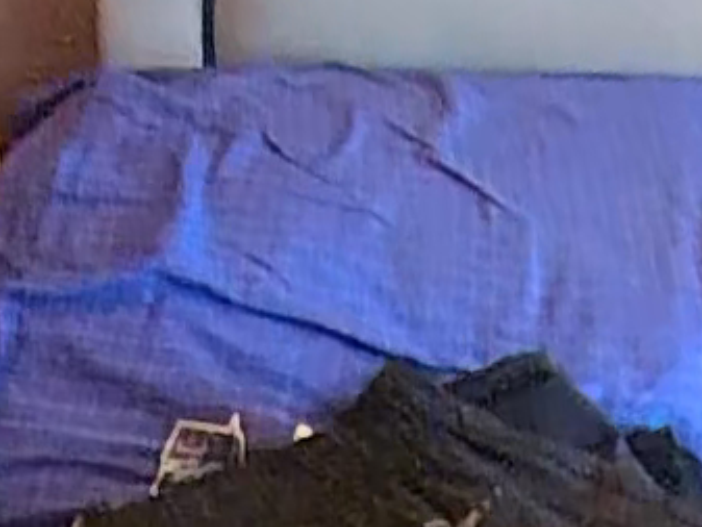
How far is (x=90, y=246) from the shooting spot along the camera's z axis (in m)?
0.645

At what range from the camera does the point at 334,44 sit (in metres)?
1.036

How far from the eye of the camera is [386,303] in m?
0.654

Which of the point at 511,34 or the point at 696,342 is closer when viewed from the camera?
the point at 696,342

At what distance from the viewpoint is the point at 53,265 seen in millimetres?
633

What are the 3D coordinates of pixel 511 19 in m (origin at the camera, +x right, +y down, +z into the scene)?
(0.143, -0.218, 1.079)

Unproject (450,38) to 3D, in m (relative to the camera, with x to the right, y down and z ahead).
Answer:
(0.089, -0.201, 1.077)

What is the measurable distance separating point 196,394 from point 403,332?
11.7 centimetres

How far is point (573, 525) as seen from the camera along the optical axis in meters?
0.532

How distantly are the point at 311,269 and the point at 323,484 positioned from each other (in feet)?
0.547

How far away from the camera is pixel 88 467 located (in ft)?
1.951

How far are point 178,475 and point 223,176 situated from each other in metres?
0.185

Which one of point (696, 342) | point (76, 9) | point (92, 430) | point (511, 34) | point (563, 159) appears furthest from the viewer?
point (511, 34)

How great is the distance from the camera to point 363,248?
2.211 ft

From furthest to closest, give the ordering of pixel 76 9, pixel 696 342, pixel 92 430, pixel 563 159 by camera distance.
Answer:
pixel 76 9 > pixel 563 159 > pixel 696 342 > pixel 92 430

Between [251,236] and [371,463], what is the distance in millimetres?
184

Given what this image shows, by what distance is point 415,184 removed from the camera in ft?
2.332

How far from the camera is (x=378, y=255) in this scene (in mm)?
673

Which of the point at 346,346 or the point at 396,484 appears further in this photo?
the point at 346,346

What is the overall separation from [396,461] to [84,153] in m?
0.279

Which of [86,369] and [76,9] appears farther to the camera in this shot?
[76,9]

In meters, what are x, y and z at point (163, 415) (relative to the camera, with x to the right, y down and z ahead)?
(-0.093, 0.075, 0.599)

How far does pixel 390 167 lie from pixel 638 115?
18.1cm
